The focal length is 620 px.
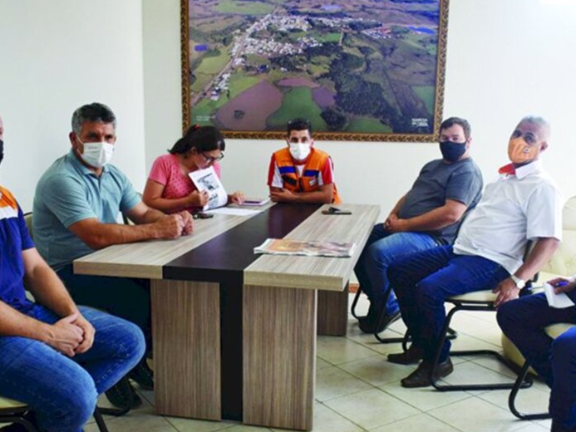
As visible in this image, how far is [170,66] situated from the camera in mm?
4631

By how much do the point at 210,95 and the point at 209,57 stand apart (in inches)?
10.7

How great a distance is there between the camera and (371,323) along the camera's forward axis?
140 inches

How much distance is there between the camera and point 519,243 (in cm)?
281

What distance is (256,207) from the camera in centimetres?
357

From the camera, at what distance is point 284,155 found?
3.97 m

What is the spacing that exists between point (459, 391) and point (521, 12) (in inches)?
102

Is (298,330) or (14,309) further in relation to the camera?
(298,330)

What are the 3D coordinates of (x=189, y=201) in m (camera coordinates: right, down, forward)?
(-0.54, -0.08, 3.36)

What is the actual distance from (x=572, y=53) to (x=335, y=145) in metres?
1.65

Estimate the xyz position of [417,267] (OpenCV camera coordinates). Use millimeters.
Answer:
(654, 259, 3096)

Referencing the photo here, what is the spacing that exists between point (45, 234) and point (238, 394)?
104 centimetres

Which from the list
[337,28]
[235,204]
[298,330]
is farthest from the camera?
[337,28]

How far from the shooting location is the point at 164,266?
212 centimetres

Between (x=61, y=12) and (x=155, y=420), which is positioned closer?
(x=155, y=420)

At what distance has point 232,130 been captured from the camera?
14.9ft

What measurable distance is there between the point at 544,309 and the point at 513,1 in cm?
244

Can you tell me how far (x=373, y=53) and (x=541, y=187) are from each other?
1905 millimetres

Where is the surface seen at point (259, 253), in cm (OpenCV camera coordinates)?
(-11, 14, 233)

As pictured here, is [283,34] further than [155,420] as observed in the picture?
Yes

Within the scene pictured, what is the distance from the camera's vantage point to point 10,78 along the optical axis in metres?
2.89

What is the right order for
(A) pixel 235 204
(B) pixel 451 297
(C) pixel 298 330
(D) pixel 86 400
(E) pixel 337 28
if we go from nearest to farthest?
(D) pixel 86 400 < (C) pixel 298 330 < (B) pixel 451 297 < (A) pixel 235 204 < (E) pixel 337 28

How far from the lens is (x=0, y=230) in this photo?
1858 mm
